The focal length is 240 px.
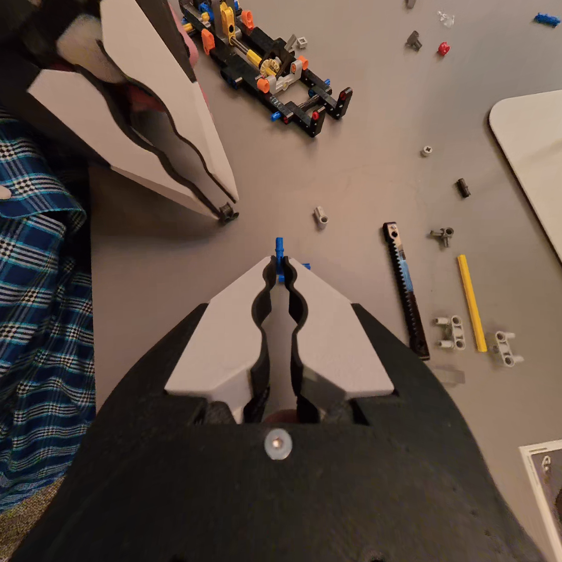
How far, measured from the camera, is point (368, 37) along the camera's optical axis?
0.24 meters

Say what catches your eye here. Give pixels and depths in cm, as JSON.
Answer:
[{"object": "grey table", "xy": [349, 170], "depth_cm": 20.1}, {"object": "chassis", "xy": [273, 67], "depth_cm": 21.0}, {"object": "blue pin", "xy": [279, 248], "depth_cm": 15.1}]

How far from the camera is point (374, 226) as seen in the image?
18.9 centimetres

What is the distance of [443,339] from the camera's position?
16.9 centimetres

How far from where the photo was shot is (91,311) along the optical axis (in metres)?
0.18

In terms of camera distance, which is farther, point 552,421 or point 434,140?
point 434,140

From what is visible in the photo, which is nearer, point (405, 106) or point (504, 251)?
point (504, 251)

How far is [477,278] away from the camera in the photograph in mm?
181

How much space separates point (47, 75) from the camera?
110mm

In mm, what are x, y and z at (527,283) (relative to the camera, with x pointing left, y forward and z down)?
(-189, 181, 2)

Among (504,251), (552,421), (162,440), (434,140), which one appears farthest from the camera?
(434,140)

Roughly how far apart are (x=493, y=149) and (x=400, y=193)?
0.10 m

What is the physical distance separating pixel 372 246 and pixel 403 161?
0.09m

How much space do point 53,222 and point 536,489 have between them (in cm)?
33.1

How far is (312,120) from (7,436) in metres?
0.32

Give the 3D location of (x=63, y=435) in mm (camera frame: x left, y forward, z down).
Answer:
(166, 179, 117)

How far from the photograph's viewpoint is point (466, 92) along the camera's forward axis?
225 mm

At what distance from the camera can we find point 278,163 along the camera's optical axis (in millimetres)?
200
